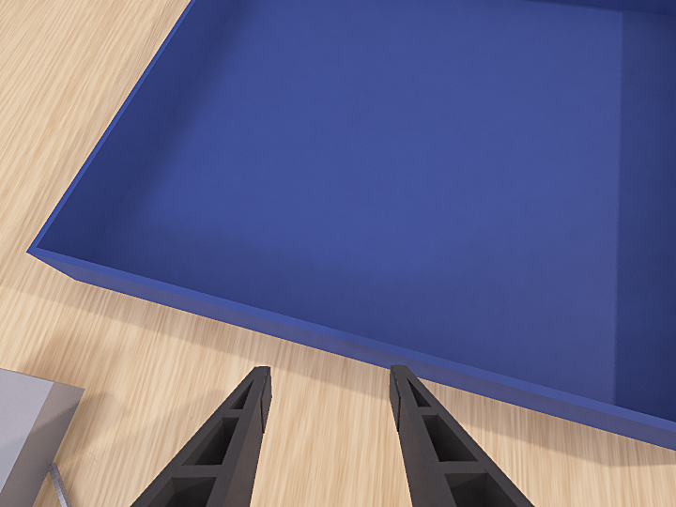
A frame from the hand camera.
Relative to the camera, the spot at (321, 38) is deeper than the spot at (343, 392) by 9.6 centimeters.
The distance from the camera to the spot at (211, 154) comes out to 24.8 centimeters.
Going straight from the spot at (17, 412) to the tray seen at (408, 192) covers 20.7 centimeters.
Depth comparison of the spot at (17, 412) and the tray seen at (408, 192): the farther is the tray seen at (408, 192).
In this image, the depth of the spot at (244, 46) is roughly 28.6 centimeters.
